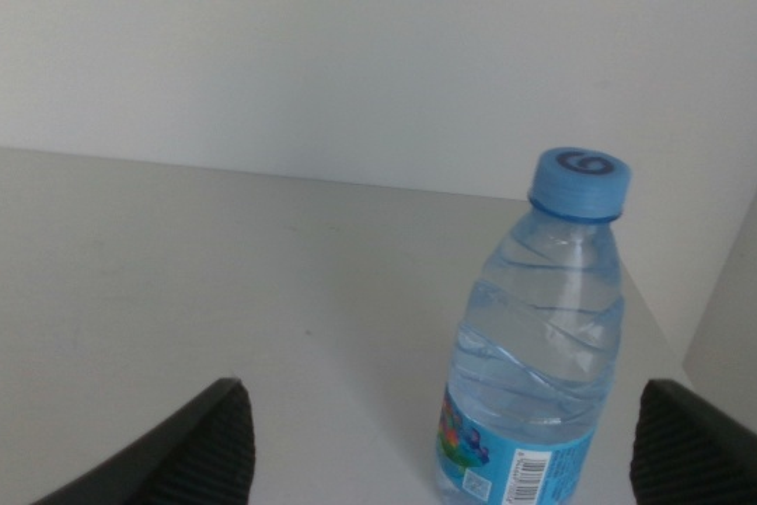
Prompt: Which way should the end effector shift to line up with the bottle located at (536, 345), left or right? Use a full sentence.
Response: For alignment with the bottle located at (536, 345), the direction of travel is right.

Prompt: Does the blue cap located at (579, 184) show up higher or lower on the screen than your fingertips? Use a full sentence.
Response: The blue cap located at (579, 184) is higher in the photo.

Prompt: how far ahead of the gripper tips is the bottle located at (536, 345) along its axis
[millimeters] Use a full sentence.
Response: Along the gripper's pointing direction, the bottle located at (536, 345) lies ahead of the fingertips by 111 millimeters.

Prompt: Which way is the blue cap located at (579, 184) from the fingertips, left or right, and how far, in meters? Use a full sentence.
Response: The sideways correction needed to align the end effector with the blue cap located at (579, 184) is 0.047 meters to the right.

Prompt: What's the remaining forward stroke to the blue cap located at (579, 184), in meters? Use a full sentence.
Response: The along-axis distance from the fingertips to the blue cap located at (579, 184) works out to 0.102 meters.

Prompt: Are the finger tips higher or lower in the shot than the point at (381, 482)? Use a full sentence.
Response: The finger tips are higher in the shot.

